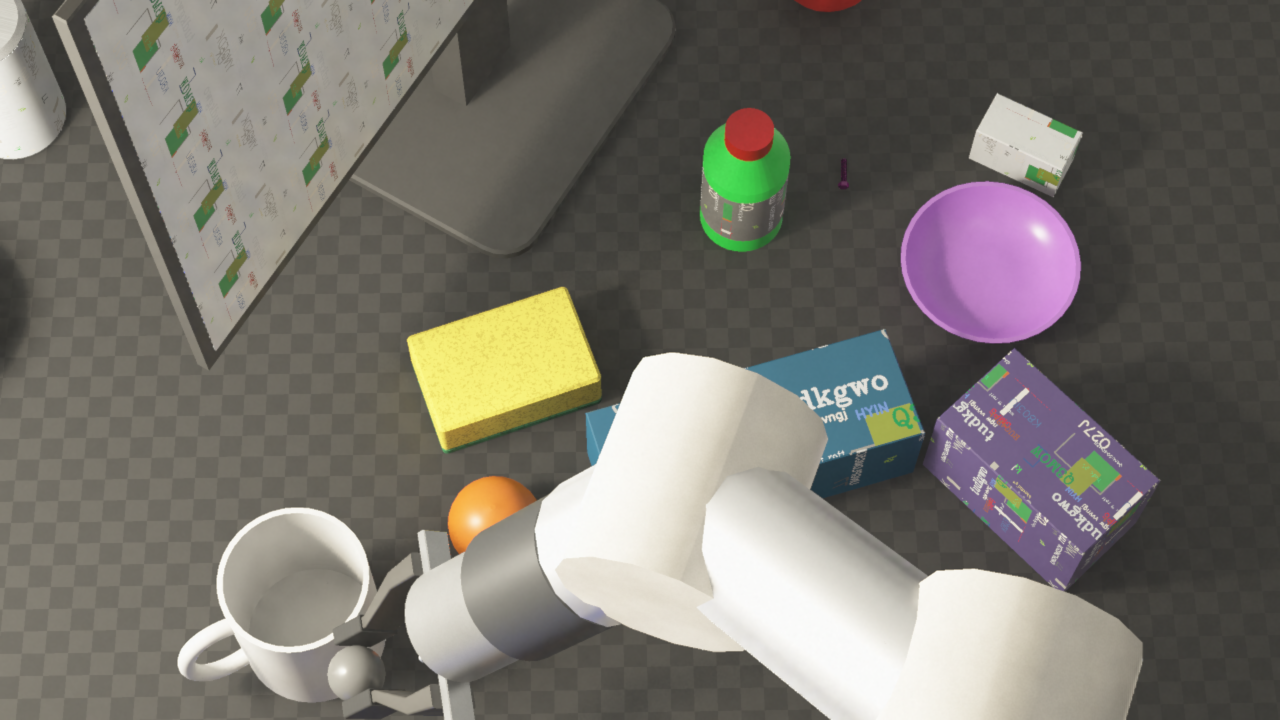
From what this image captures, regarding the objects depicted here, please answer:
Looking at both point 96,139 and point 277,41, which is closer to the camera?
point 277,41

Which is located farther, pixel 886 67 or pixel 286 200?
pixel 886 67

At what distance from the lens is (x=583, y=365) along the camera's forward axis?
1.45 m

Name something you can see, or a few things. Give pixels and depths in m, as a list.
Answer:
- sponge (505, 369): 1.447 m
- bottle (744, 181): 1.447 m

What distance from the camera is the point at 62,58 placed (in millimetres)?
1580

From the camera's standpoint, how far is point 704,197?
1.49 meters

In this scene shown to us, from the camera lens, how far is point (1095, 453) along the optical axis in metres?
1.39

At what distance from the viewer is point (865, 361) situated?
1421 millimetres

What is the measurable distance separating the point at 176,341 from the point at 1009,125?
21.74 inches

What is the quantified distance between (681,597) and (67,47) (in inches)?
14.26

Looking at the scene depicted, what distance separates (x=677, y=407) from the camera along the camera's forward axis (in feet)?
3.46

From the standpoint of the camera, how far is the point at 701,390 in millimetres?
1056

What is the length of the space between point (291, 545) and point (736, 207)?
0.34 metres

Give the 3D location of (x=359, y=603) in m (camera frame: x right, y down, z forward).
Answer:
(-0.157, 0.137, 1.319)

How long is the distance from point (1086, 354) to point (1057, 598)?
1.915 feet

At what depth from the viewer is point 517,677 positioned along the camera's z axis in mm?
1410

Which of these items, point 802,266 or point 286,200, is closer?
point 286,200

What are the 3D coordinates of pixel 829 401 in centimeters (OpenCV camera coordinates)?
(11.4, 2.5, 141.0)
